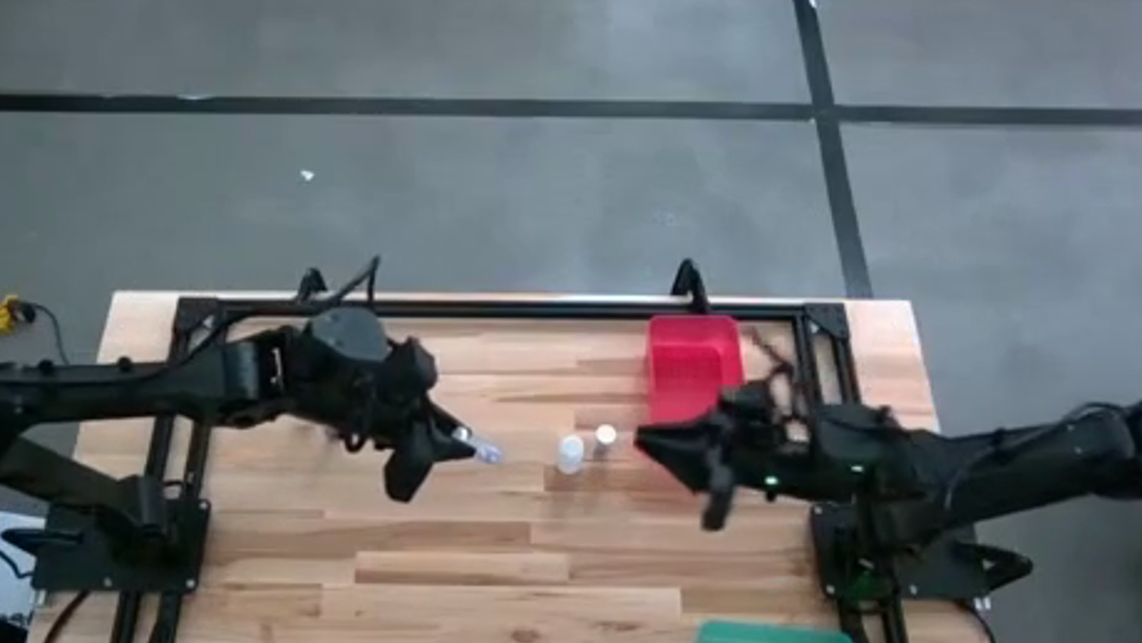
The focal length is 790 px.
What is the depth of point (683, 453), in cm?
77.0
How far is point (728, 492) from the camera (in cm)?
70.3
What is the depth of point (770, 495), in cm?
77.5
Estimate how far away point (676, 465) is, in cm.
78.6
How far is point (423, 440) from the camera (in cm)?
76.3
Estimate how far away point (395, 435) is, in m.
0.799
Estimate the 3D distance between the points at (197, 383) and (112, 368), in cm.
7.2
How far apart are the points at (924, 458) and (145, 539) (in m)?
0.831
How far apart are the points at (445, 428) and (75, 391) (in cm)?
35.9
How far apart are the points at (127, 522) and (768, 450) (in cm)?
68.7
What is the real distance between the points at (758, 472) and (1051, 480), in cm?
31.8
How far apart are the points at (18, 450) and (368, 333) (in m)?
0.355
